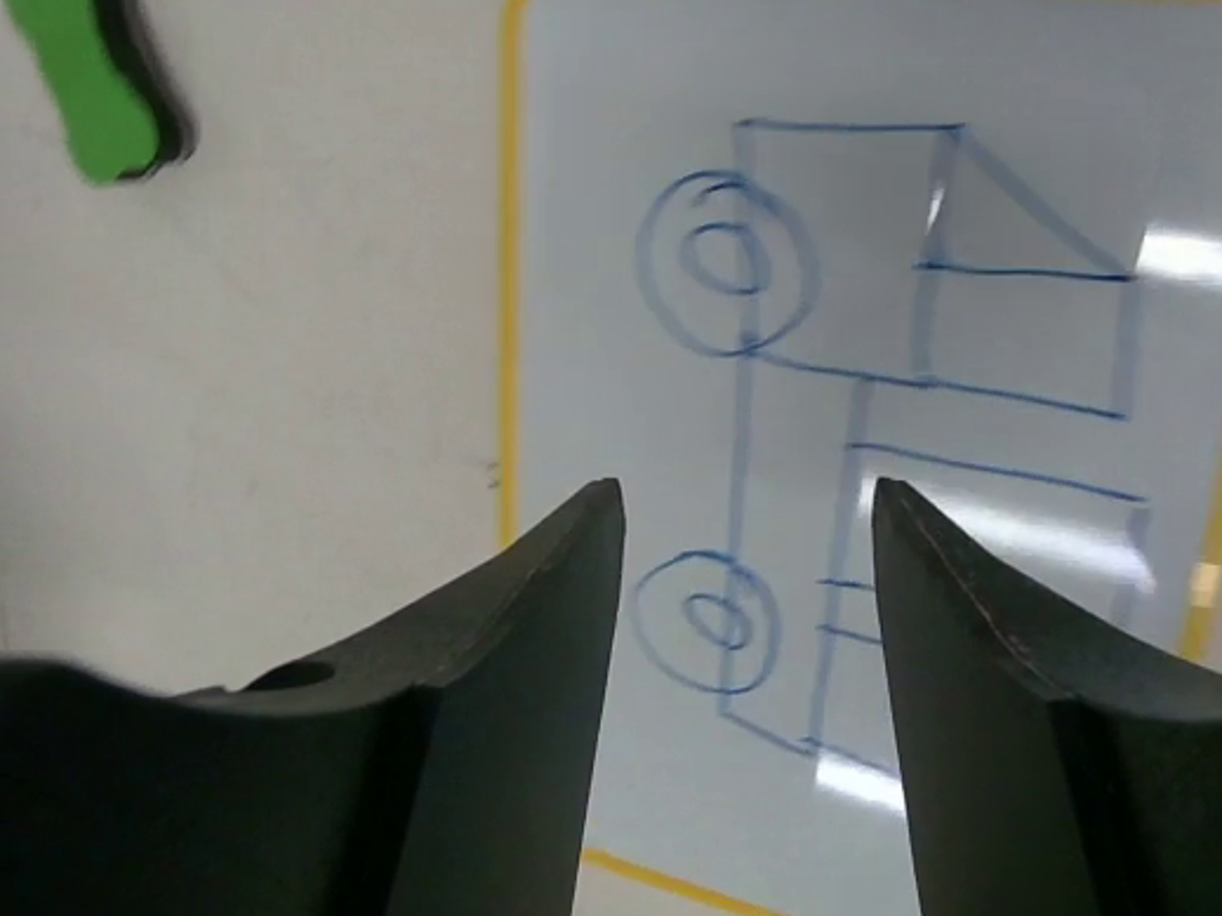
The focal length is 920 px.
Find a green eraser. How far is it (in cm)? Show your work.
Pixel: (71, 3)
Edge pixels: (46, 82), (144, 39)
Span in pixels = √((144 - 46)² + (82 - 39)²) = 107 px
Physical span ≈ 3.5 cm
Depth = focal length · physical span / span in pixels = 920 · 3.5 / 107 = 30.1 cm
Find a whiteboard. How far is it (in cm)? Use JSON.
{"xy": [940, 227], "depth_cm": 23.8}
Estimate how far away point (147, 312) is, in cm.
33.9
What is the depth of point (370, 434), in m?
0.316
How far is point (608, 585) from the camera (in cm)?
13.6
